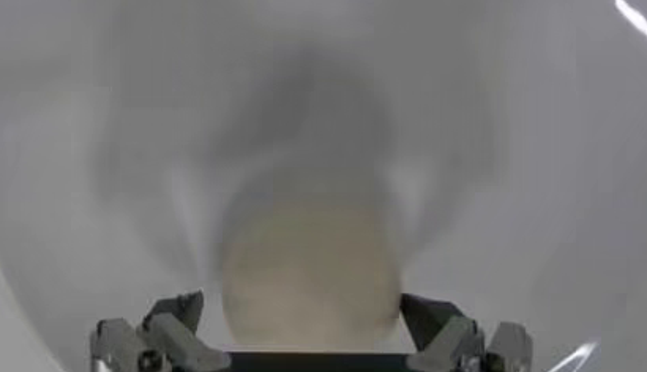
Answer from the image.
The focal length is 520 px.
Range to point (40, 60)? I need it in m.
Answer:
0.197
Taking 0.3 m as the threshold, is point (2, 264) beyond it from the camera?
Answer:
no
How far away from the viewer does point (620, 19) sit? I need it in m.
Answer:
0.259
i need the depth for point (190, 119)
I need it in m.
Answer:
0.224
How far are point (2, 264) and point (291, 148) from each other? I need it in m.
Answer:
0.134
Say the depth of point (226, 71). I need it in m.
Answer:
0.226
